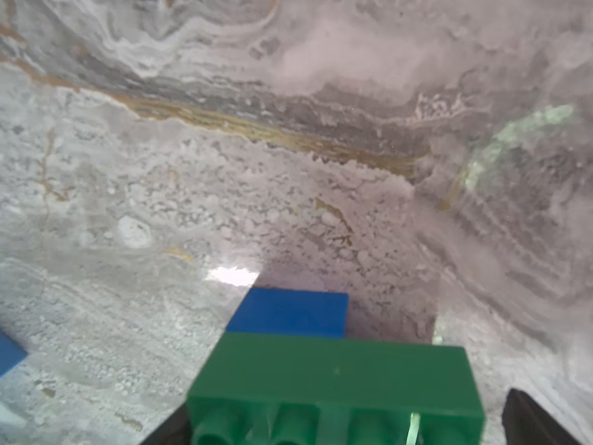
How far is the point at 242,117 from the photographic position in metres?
0.091

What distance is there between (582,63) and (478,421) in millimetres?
78

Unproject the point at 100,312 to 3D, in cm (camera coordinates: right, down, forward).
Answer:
(-6.6, 2.9, 12.9)

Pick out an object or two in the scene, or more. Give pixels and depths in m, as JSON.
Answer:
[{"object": "green brick", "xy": [332, 377], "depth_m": 0.074}]

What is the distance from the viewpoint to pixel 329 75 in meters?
0.082

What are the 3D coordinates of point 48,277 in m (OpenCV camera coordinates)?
(-0.081, 0.017, 0.128)

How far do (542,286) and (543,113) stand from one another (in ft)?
0.153

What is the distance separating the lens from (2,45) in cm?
10.1

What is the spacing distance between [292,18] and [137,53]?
1.61 inches

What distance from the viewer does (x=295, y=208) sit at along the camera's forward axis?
0.318 feet

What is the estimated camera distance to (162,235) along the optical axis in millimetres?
111

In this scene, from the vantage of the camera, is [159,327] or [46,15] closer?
[46,15]

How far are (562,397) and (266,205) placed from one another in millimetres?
115

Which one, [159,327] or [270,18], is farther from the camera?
[159,327]

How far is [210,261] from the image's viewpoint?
11.1 cm

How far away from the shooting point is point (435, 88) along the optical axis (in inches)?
3.00

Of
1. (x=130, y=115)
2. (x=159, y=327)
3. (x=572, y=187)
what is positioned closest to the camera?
(x=572, y=187)

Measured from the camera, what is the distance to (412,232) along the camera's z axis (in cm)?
9.1
